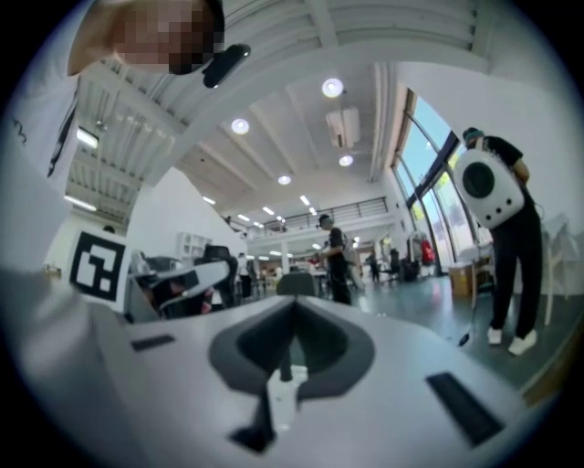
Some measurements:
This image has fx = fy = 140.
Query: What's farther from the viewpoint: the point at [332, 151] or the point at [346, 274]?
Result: The point at [332, 151], it's more distant.
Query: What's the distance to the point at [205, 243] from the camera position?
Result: 11.8 ft from the camera.
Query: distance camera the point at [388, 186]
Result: Depth: 17.0 ft.
